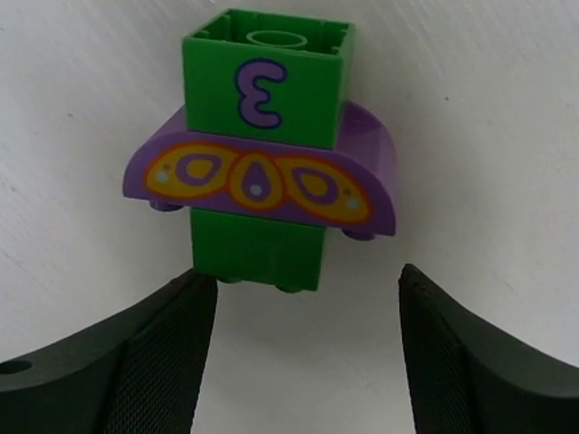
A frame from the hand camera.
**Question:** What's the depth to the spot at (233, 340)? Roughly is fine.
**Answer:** About 0.19 m.

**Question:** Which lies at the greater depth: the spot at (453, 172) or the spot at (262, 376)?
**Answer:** The spot at (262, 376).

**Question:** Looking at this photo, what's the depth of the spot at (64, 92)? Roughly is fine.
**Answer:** About 0.15 m.

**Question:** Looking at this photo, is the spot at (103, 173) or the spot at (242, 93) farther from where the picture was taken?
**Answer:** The spot at (103, 173).

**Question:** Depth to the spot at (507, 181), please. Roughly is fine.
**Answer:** About 0.14 m.

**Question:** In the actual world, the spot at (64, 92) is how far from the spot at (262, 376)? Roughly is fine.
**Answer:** About 0.12 m.

